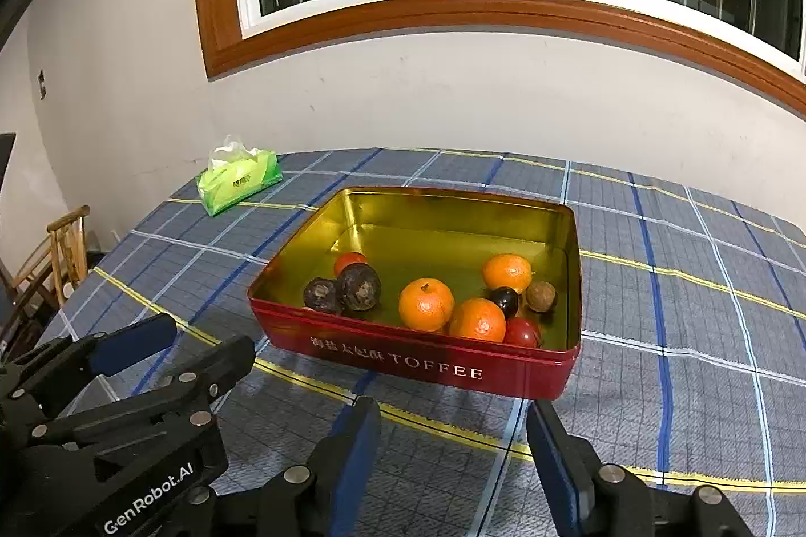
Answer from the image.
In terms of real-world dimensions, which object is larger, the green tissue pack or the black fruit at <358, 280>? green tissue pack
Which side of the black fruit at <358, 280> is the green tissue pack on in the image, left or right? left
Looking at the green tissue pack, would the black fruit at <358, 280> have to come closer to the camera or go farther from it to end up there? farther
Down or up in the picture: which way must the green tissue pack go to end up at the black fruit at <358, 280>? down
